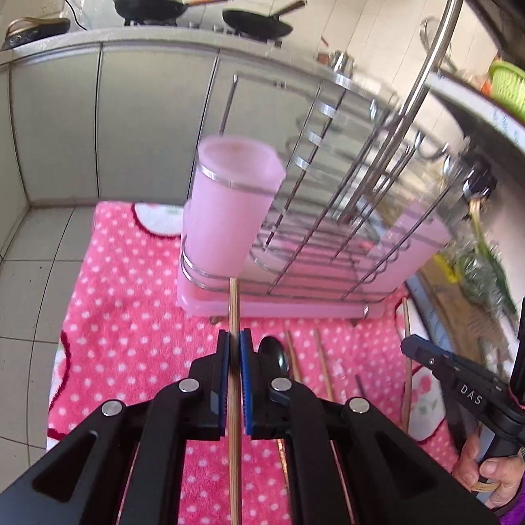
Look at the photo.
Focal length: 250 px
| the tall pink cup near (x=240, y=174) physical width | 55mm |
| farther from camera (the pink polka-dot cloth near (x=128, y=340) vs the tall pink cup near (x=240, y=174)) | the pink polka-dot cloth |
